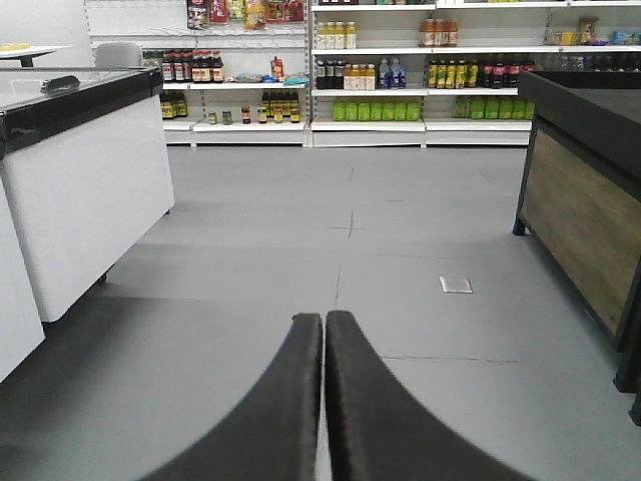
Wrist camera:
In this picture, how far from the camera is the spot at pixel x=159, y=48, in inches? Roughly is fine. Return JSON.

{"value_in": 163}

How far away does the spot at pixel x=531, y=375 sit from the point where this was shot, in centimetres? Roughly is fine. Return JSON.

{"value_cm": 151}

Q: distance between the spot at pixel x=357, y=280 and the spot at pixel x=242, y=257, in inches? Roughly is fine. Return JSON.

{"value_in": 22}

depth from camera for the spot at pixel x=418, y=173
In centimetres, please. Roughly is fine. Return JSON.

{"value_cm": 332}

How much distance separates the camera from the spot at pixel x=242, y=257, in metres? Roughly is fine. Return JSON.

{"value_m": 2.25}

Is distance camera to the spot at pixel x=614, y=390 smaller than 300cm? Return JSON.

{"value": true}

